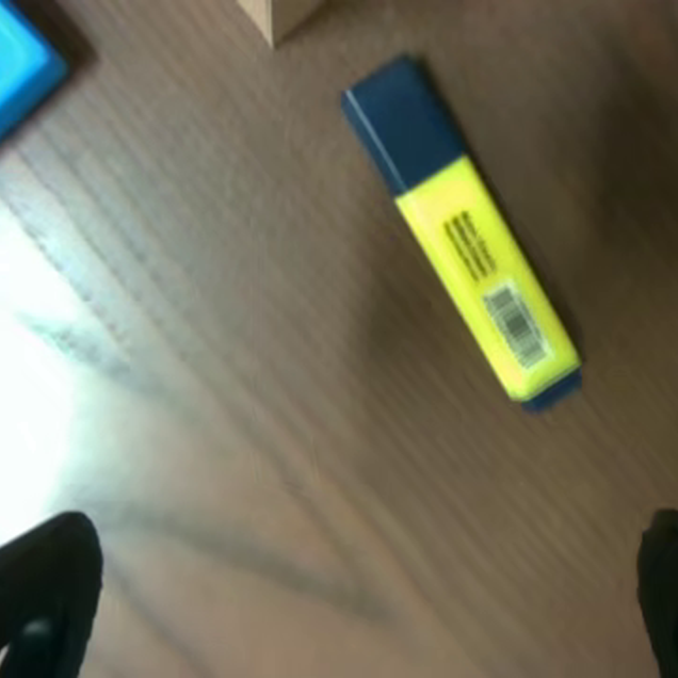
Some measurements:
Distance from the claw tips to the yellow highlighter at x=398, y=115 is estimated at 12.4 cm.
